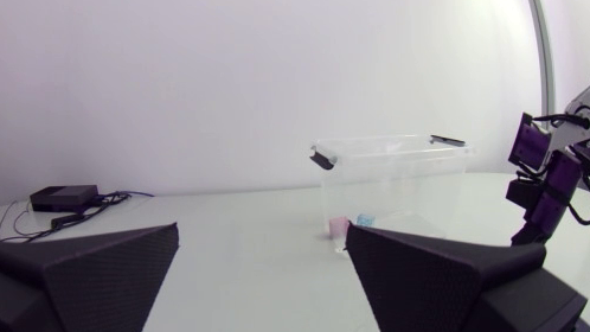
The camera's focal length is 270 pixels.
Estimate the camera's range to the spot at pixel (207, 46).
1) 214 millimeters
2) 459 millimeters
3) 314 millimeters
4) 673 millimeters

4)

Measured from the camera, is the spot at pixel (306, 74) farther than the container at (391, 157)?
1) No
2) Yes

2)

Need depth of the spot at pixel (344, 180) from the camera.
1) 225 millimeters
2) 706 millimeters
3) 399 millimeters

3)

